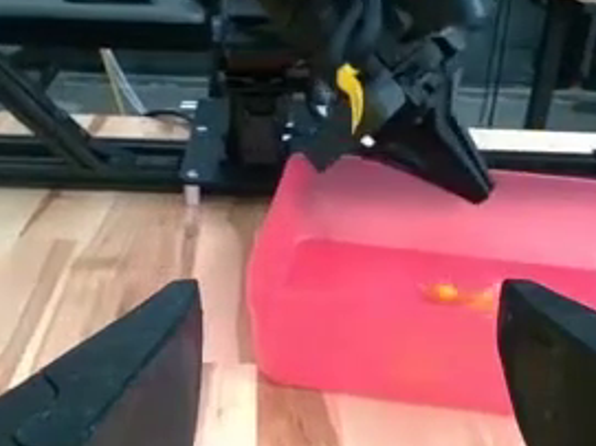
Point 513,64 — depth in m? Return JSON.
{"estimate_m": 3.266}
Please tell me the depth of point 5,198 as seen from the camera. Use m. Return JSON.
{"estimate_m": 0.575}
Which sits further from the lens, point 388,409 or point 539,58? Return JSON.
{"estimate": "point 539,58"}
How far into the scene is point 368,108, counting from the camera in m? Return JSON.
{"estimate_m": 0.357}
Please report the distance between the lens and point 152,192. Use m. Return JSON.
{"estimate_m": 0.598}
